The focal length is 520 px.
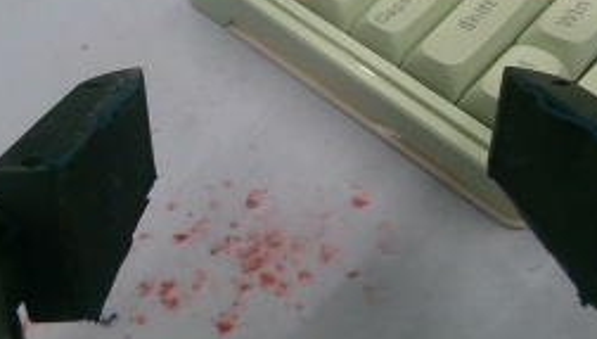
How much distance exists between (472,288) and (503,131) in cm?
4.8

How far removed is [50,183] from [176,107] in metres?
0.111

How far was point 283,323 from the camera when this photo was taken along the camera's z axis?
13.8 centimetres

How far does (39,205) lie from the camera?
0.242 ft

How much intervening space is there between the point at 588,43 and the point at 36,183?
4.89 inches

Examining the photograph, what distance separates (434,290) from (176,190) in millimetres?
83

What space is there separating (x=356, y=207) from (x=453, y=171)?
0.029m

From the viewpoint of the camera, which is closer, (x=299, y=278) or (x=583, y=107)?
(x=583, y=107)

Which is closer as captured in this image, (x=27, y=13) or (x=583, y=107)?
(x=583, y=107)

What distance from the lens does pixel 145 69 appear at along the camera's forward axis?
7.58 inches

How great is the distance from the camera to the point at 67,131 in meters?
0.082

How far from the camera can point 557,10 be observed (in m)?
0.128

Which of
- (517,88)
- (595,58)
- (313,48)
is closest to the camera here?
(517,88)

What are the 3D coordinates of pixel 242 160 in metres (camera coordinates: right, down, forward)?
(-0.018, -0.003, 0.164)

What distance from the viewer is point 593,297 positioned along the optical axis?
8.3cm

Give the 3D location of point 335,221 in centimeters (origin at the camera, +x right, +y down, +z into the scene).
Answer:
(1.0, 1.5, 14.8)

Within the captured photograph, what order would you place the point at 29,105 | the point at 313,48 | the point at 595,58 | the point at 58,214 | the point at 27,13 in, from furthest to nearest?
1. the point at 27,13
2. the point at 29,105
3. the point at 313,48
4. the point at 595,58
5. the point at 58,214

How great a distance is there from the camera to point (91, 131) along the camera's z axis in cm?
8.3

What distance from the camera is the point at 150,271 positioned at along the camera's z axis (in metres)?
0.154

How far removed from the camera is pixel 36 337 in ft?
0.499

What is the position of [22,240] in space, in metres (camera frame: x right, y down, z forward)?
(-0.041, 0.010, 0.076)
